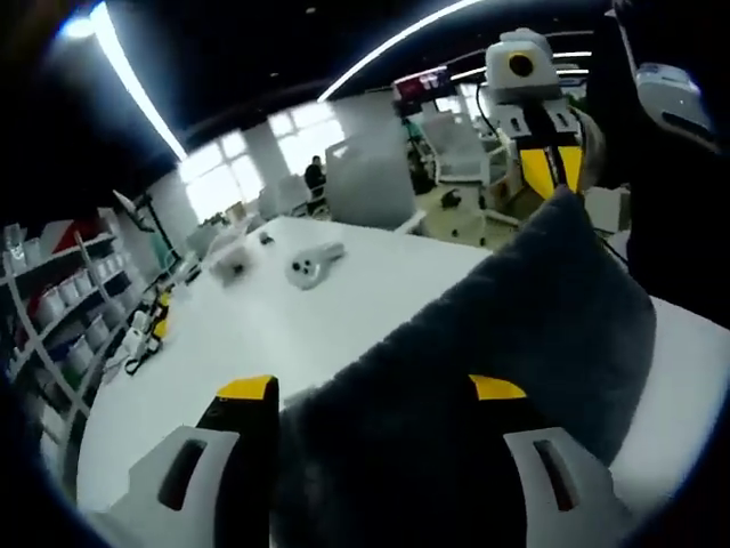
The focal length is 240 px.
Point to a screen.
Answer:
(420, 83)

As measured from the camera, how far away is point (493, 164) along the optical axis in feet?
4.899

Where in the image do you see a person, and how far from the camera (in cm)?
[313, 175], 463.6 cm

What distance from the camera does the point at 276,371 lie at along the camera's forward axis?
0.857ft

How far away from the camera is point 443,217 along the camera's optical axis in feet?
8.194

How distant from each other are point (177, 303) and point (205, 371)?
616 mm

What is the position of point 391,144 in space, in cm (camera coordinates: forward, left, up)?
(73.3, -7.6, 43.2)

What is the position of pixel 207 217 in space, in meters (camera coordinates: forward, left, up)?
(4.276, 3.501, 1.191)

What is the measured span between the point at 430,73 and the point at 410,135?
1.884 meters

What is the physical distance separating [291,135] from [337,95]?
168.5 cm

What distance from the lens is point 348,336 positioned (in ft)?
0.899

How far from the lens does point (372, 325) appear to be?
0.275 metres

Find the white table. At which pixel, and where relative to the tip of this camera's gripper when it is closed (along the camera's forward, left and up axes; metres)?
(285,308), offset (0.261, 0.137, -0.010)

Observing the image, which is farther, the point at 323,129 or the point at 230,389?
the point at 323,129

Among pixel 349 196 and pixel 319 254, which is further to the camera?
pixel 349 196

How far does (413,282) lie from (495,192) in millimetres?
1878

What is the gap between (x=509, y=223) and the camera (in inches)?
70.21

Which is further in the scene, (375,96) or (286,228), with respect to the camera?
(375,96)

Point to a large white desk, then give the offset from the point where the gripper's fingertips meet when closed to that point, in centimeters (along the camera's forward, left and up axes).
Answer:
[342, 308], offset (20.3, 3.4, 0.1)

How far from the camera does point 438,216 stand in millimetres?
2576

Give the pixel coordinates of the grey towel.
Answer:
[501,331]

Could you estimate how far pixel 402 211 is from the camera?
0.775 metres
